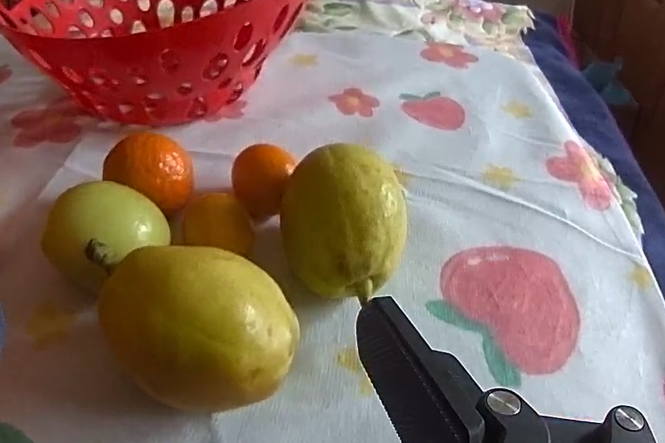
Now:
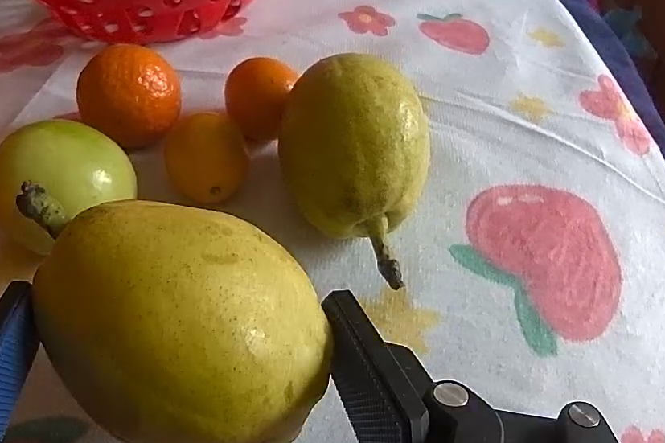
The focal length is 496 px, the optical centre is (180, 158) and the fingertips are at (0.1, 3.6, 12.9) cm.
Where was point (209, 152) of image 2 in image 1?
[220, 226]
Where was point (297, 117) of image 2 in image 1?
[295, 197]
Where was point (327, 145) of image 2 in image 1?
[321, 220]
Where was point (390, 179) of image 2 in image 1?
[374, 249]
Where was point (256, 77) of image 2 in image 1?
[258, 162]
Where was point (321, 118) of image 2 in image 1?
[316, 199]
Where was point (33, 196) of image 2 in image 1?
[97, 246]
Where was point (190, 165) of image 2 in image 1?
[204, 236]
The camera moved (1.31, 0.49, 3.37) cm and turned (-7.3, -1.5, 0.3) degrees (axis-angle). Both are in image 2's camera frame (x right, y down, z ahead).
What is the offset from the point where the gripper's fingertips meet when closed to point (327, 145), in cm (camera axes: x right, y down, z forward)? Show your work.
Same point in image 1: (321, 220)
Lens distortion: too large to triangulate
Depth ≈ 15.3 cm
Right of the camera ≈ 4.7 cm
Down from the camera ≈ -0.4 cm
Offset = (right, down, depth) - fingertips = (4.7, -0.4, 15.3) - (0.1, 3.6, 12.9) = (4.6, -4.0, 2.4) cm
Between the fingers? no
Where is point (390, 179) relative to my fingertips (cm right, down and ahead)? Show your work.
Same point in image 1: (374, 249)
Lens distortion: too large to triangulate
Depth ≈ 14.3 cm
Right of the camera ≈ 6.5 cm
Down from the camera ≈ 0.6 cm
Offset = (right, down, depth) - fingertips = (6.5, 0.6, 14.3) - (0.1, 3.6, 12.9) = (6.4, -3.0, 1.4) cm
Between the fingers? no
